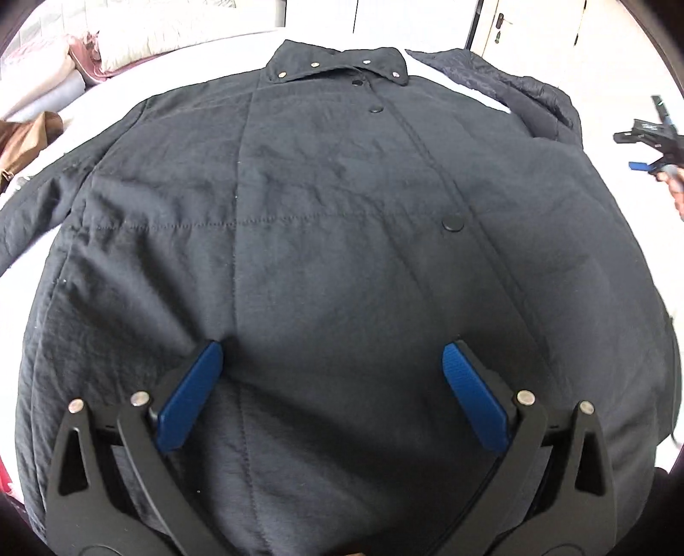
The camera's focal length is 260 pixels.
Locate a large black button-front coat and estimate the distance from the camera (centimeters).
(342, 239), 14.2 centimetres

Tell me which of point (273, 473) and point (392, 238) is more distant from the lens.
Point (392, 238).

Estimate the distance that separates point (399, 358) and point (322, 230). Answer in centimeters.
7.8 centimetres.

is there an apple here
No.

